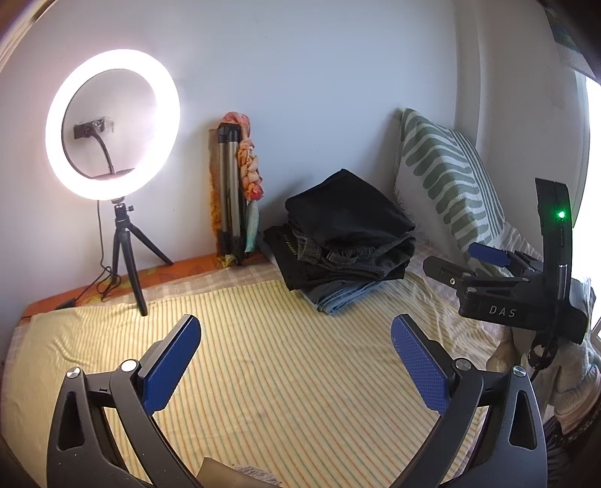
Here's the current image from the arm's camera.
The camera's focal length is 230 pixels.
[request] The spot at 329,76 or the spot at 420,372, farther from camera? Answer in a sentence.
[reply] The spot at 329,76 is farther.
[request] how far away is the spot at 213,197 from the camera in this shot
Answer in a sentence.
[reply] I'd estimate 46.6 cm.
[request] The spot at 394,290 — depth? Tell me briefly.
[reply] 43.8 cm.
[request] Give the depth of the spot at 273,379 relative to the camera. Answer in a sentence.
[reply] The camera is 27.1 cm from the spot at 273,379.
